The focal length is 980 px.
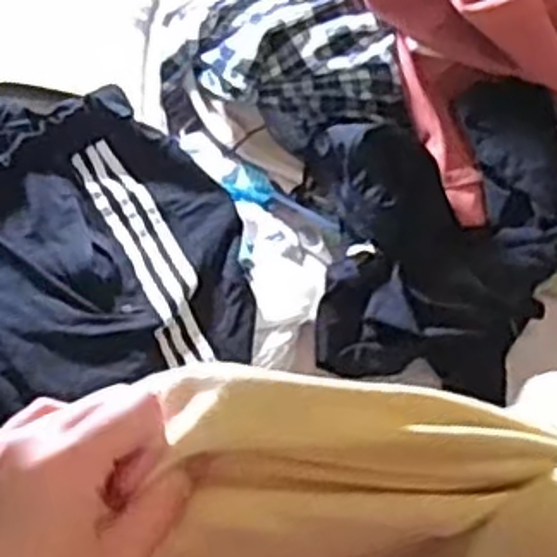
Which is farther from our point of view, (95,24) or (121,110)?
(95,24)

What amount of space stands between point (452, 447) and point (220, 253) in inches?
24.11

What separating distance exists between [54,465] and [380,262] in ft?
2.020

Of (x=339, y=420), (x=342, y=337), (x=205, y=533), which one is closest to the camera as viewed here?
(x=339, y=420)

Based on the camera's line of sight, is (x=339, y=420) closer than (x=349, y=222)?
Yes

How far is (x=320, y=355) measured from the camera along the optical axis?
99.4cm

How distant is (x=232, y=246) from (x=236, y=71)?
0.175 meters

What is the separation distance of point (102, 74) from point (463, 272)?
0.436 metres

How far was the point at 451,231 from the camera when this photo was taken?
967 mm

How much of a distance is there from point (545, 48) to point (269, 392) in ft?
2.163

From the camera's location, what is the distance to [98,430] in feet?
1.204

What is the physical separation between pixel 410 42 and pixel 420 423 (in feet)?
2.226

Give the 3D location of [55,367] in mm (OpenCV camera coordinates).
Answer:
(-195, 77, 857)

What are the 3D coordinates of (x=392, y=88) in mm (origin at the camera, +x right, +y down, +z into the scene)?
(115, -191, 978)

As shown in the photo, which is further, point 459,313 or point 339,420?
point 459,313

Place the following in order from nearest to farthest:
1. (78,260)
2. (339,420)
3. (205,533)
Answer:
(339,420) → (205,533) → (78,260)

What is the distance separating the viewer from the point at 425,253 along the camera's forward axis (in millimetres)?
949

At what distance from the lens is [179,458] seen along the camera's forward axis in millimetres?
387

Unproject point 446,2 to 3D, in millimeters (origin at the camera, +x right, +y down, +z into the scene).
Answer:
(156, -256, 897)

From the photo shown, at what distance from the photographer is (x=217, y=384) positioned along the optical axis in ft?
1.274

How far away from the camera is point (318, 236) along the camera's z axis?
3.438ft

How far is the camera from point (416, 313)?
94.1 centimetres

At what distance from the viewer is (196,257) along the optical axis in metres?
0.953
